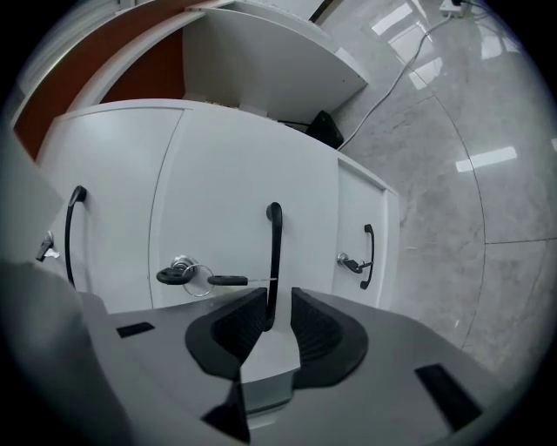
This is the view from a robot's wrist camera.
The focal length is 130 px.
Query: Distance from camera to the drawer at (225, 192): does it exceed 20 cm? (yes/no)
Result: no
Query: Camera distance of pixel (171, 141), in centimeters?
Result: about 10.1 cm
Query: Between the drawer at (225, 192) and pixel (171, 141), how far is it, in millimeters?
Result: about 87 mm
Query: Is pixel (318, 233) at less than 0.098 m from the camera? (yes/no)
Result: no
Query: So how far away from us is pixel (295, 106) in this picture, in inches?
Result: about 20.6 in
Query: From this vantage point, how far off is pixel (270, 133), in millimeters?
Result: about 127 mm
